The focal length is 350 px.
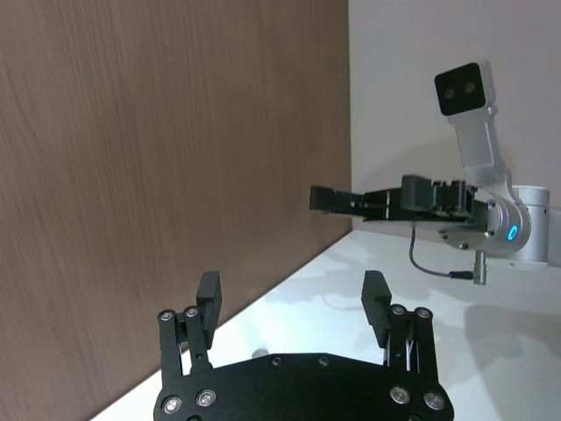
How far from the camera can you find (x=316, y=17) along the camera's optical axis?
2.121 ft

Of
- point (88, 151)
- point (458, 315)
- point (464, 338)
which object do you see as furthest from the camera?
point (458, 315)

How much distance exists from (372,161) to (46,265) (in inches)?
26.74

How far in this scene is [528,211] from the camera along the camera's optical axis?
0.338m

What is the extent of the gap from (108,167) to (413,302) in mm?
486

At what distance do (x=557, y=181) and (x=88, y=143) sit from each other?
0.758 m

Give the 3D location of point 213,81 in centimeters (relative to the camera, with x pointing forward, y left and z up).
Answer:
(46.8, 9.0, 17.8)

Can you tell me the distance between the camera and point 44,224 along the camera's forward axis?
0.324m

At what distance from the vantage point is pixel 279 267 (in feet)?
2.157

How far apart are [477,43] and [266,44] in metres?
0.398

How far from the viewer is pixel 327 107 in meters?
0.723

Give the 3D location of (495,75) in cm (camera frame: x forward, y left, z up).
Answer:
(63.1, -39.9, 25.2)

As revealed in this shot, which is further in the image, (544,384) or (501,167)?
(544,384)

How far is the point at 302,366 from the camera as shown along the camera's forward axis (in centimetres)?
13.6

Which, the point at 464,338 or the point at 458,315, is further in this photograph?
the point at 458,315

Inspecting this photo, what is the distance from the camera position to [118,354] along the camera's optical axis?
1.330 ft

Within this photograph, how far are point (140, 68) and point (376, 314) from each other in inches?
14.26

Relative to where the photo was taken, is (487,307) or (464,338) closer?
(464,338)

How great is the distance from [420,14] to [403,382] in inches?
29.07

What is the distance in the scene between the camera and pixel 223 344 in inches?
19.57

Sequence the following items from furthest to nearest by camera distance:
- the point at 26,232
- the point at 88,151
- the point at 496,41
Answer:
the point at 496,41 > the point at 88,151 > the point at 26,232

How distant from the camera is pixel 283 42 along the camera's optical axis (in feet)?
1.893

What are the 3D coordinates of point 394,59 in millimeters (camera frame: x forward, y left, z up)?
(719, -242, 321)
